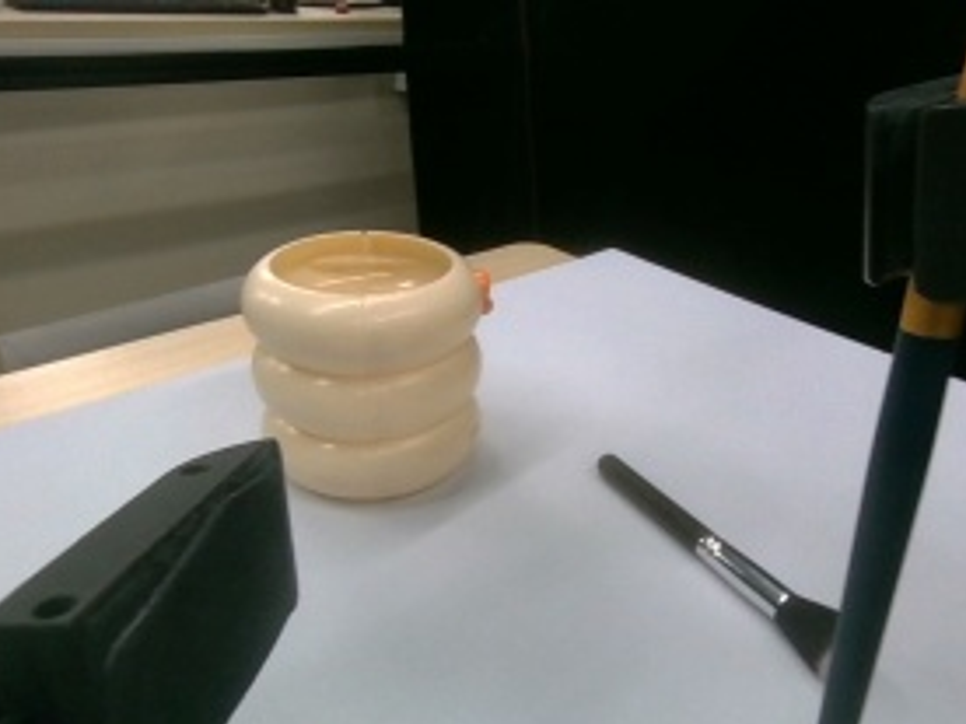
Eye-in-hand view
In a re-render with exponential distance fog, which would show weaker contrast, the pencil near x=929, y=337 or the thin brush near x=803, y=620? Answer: the thin brush
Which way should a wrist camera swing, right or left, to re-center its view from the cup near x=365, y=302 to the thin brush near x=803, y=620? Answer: right
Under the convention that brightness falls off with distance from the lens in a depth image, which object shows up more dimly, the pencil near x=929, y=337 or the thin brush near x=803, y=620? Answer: the thin brush
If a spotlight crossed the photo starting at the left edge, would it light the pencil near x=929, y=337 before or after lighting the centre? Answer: after
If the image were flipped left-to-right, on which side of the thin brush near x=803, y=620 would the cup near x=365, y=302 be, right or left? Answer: right
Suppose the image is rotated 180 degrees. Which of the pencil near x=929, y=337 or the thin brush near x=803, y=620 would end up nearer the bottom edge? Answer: the pencil
